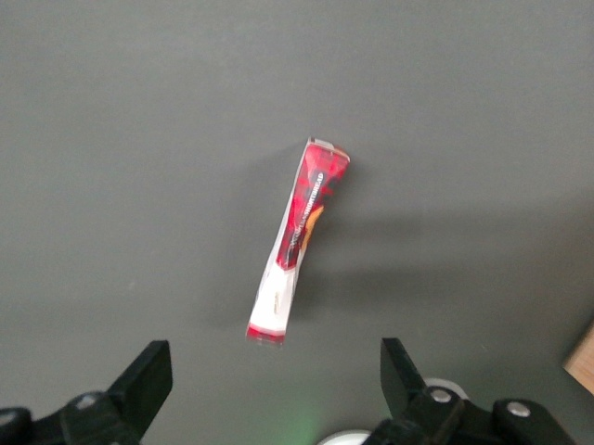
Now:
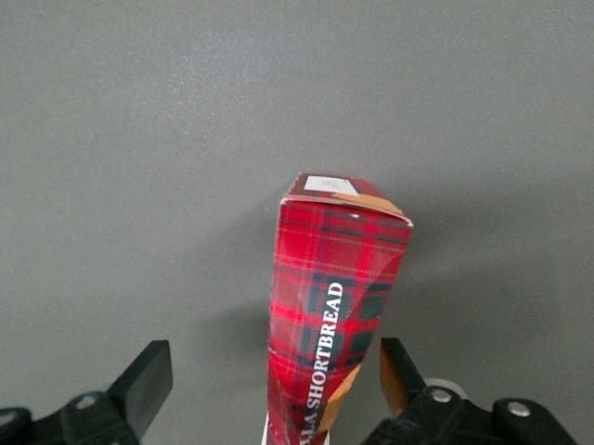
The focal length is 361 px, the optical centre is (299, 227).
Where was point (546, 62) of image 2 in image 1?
[432, 108]
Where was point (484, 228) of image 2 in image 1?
[392, 182]
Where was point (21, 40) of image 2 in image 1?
[186, 46]
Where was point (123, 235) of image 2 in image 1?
[213, 153]
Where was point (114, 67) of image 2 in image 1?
[228, 68]
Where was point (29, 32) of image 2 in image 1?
[190, 44]
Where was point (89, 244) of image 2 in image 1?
[194, 154]
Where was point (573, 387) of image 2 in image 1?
[422, 272]
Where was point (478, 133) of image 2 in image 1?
[396, 135]
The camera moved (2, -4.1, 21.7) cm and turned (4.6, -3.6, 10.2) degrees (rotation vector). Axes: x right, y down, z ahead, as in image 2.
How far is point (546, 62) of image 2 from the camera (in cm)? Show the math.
In image 1: (432, 108)
Lens distortion: small
With the camera's turn undone = (432, 108) rotated by (-4.6, 3.6, -10.2) degrees = (434, 113)
Shift in x = 434 − 546 = -112 px
Pixels from centre = 434 − 299 = 135 px
Depth = (focal length × move right − pixels from centre × move ahead) / shift = (361 × 2 − 135 × 21.7) / (-112) = (722 − 2929.5) / (-112) = -2207.5 / (-112) = 19.7 cm
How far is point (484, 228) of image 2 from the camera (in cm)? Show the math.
In image 1: (392, 182)
Lens distortion: small
With the camera's turn undone = (392, 182) rotated by (-4.6, 3.6, -10.2) degrees = (409, 193)
Shift in x = 409 − 484 = -75 px
Pixels from centre = 409 − 299 = 110 px
Depth = (focal length × move right − pixels from centre × move ahead) / shift = (361 × 2 − 110 × 21.7) / (-75) = (722 − 2387) / (-75) = -1665 / (-75) = 22.2 cm
